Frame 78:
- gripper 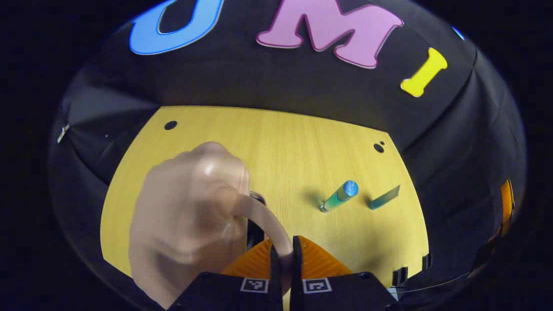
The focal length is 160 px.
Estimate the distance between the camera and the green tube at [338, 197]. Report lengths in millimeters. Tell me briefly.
Somewhere near 303 millimetres.
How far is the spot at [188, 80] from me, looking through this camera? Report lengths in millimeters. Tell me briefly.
Approximately 426 millimetres.
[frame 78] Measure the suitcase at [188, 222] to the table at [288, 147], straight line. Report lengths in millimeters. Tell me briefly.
406 millimetres or so.
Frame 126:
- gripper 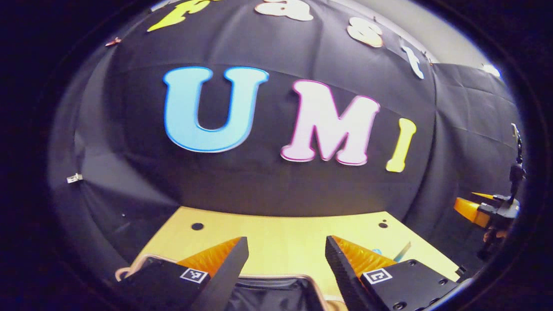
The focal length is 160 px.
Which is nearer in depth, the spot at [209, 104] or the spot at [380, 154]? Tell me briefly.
the spot at [209, 104]
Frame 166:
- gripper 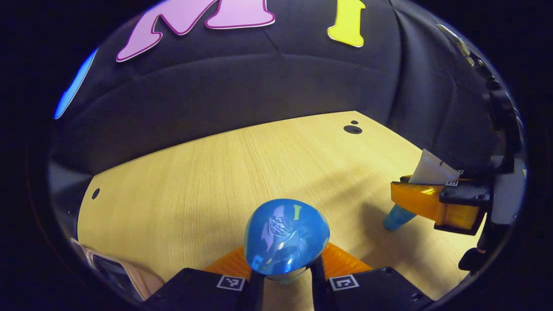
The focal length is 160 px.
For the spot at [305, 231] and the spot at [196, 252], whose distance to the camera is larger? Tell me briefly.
It's the spot at [196, 252].
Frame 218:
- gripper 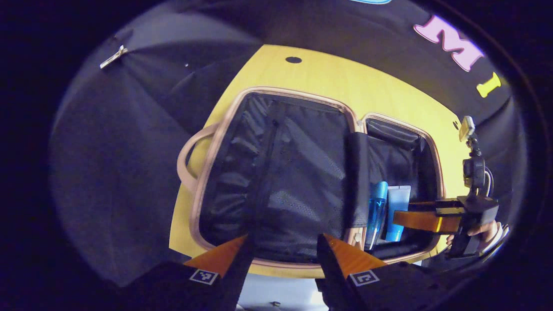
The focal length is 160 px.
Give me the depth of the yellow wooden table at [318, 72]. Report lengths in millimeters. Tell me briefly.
432 millimetres from the camera.
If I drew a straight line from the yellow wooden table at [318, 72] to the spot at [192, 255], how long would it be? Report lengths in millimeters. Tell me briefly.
616 millimetres
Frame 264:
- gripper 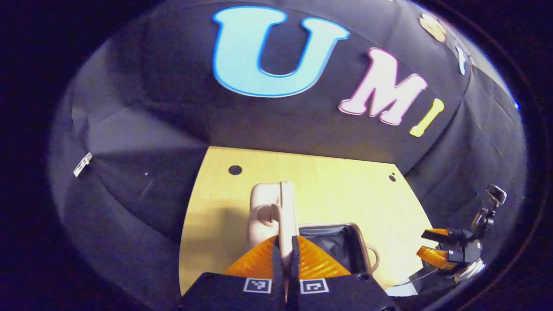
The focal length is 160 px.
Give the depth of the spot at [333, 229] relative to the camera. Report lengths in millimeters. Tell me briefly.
I'd say 374 millimetres.
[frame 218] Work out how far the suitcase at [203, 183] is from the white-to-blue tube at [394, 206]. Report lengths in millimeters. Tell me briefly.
I get 344 millimetres.
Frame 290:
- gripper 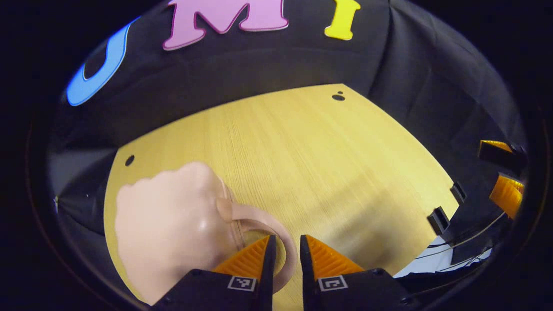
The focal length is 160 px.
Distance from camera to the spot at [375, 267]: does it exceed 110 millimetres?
Yep
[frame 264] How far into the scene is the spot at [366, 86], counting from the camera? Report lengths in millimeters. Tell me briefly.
Its depth is about 423 millimetres.
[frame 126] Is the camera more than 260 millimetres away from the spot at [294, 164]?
Yep
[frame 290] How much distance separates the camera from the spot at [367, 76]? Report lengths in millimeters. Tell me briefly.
The camera is 481 millimetres from the spot at [367, 76].
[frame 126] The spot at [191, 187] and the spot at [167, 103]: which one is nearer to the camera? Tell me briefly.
The spot at [167, 103] is the nearer one.
